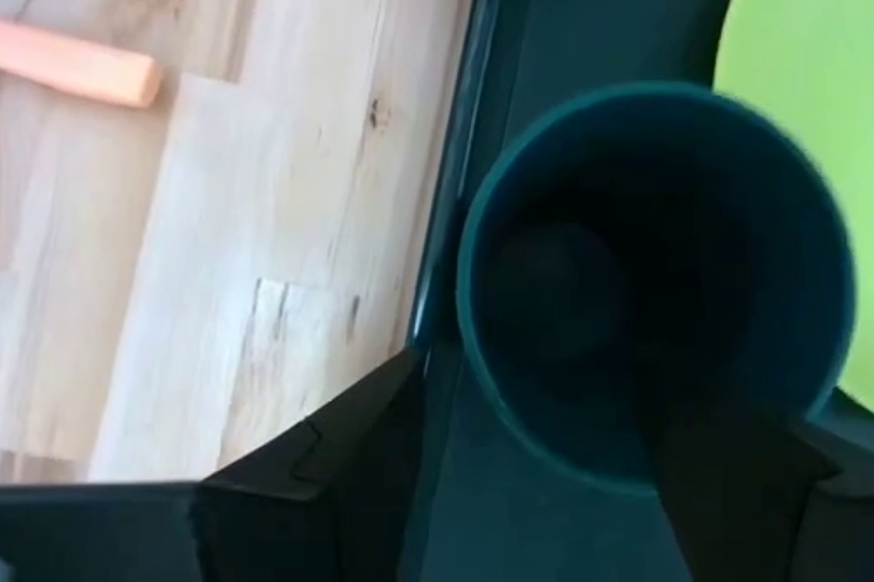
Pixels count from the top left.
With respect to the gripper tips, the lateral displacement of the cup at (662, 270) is 5.1 centimetres right.
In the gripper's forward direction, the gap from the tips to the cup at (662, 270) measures 8.0 centimetres.
